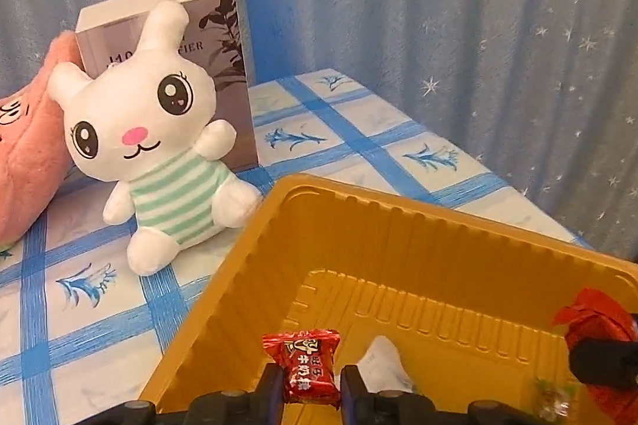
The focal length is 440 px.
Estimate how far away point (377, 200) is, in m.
0.283
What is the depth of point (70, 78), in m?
0.281
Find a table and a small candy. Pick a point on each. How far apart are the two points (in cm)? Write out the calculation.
Table: pixel (50, 343), depth: about 29.3 cm
Small candy: pixel (304, 366), depth: about 15.1 cm
Difference across the image: about 20.3 cm
Depth difference = 29.3 - 15.1 = 14.2 cm
Straight-line distance = sqrt(difference across the image^2 + depth difference^2) = sqrt(20.3^2 + 14.2^2) = 24.8 cm
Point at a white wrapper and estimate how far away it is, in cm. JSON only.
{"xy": [384, 366], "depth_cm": 25.2}
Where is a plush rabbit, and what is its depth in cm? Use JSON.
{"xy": [156, 132], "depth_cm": 27.7}
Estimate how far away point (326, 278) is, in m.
0.322
